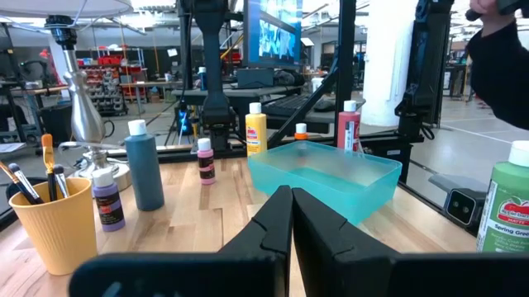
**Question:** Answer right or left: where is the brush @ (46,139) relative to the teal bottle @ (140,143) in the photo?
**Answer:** left

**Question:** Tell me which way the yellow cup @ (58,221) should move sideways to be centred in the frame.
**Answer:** right

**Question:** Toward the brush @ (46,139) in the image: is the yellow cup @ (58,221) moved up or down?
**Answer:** up

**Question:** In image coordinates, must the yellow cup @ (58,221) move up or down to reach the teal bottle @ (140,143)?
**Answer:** up

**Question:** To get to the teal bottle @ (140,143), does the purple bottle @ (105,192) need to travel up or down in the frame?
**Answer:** up

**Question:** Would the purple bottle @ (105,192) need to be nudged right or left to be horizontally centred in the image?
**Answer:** right

